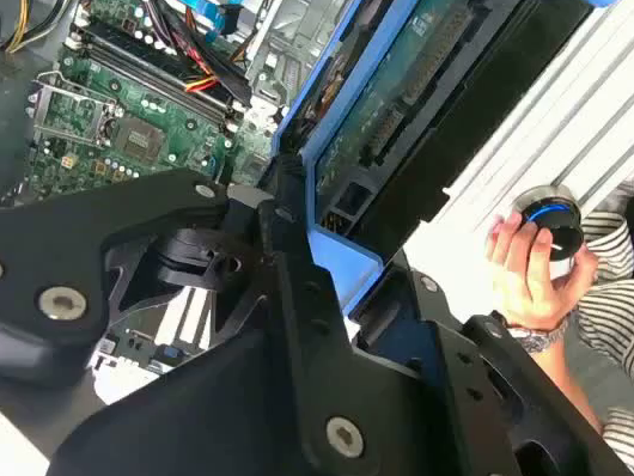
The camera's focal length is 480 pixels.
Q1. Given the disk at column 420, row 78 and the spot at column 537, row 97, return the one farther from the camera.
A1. The spot at column 537, row 97.

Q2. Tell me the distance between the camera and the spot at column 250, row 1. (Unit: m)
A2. 0.399 metres.

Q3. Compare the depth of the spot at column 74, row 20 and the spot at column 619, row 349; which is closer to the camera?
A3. The spot at column 74, row 20.

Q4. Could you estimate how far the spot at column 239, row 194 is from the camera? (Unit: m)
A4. 0.123 metres.

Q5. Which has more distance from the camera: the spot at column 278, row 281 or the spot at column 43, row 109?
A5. The spot at column 43, row 109.

